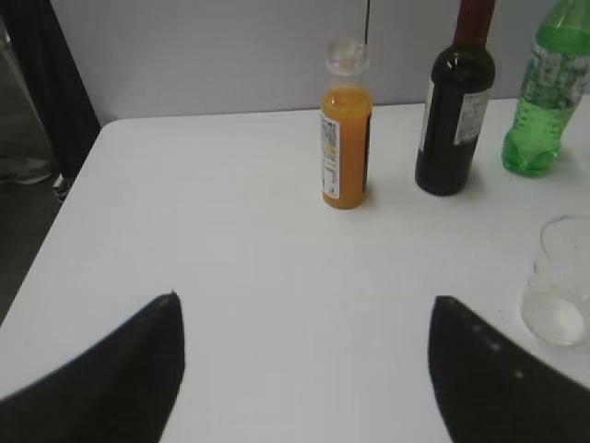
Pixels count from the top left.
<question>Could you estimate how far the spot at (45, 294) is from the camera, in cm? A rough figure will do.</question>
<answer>42 centimetres</answer>
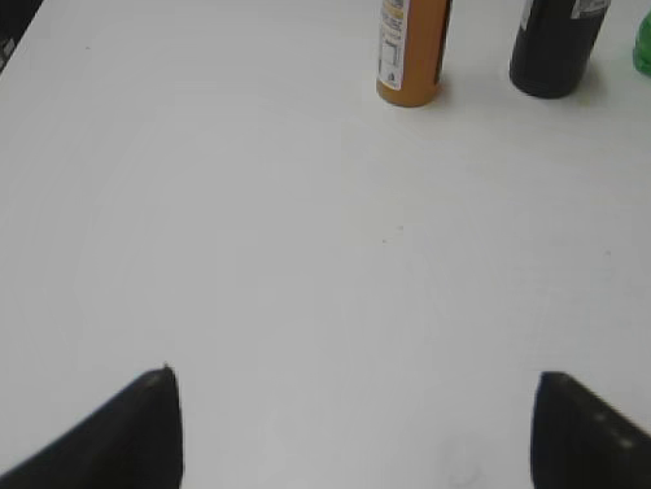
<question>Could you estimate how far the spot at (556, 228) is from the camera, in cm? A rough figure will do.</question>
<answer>40 centimetres</answer>
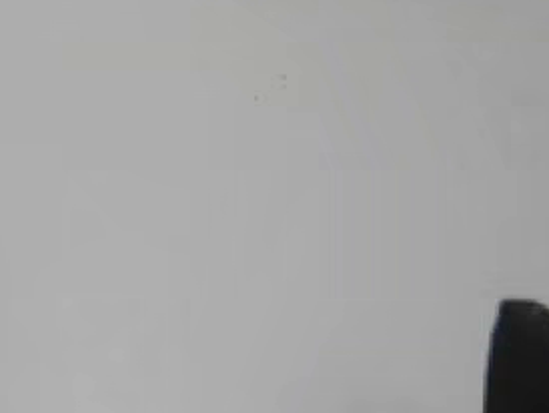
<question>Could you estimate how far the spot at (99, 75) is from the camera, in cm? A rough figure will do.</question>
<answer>40 centimetres</answer>
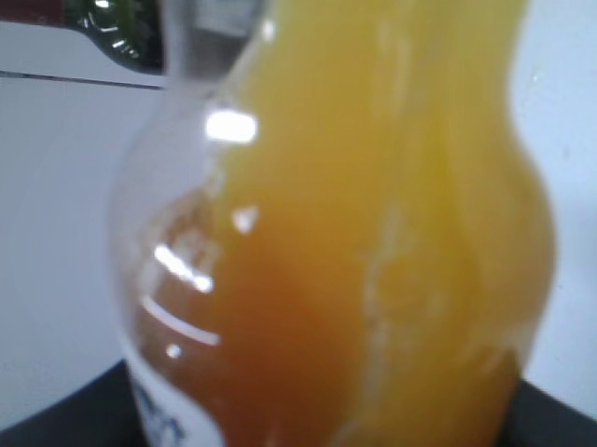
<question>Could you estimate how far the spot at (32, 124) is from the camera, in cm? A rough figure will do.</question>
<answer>37 centimetres</answer>
